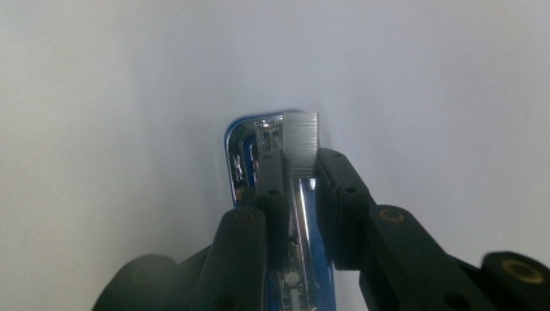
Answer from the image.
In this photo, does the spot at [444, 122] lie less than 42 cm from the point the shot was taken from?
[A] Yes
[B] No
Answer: [A] Yes
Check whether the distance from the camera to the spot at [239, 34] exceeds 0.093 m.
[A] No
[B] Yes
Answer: [B] Yes
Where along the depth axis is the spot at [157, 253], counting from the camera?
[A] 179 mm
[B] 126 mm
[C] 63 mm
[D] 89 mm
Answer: [A] 179 mm
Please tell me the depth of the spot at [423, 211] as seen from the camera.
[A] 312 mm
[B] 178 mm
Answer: [B] 178 mm
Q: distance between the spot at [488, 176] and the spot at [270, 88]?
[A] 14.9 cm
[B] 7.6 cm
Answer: [A] 14.9 cm
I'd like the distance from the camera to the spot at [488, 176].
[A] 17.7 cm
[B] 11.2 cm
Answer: [A] 17.7 cm
